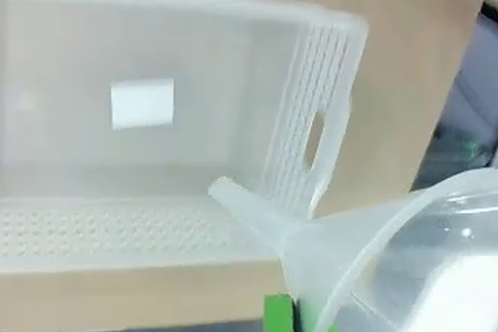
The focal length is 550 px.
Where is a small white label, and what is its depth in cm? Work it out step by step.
Location: (137, 102)
Edges: (111, 104), (172, 104)
Apparent span = 172 - 111 = 61 px
True span ~ 5.0 cm
Depth = focal length * true span / apparent span = 550 * 5.0 / 61 = 45.1 cm
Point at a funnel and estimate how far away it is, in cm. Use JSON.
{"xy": [419, 277], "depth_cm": 17.5}
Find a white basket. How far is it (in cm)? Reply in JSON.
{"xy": [93, 105], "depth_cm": 41.9}
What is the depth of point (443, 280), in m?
0.17
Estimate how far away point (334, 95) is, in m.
0.42
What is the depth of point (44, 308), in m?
0.51
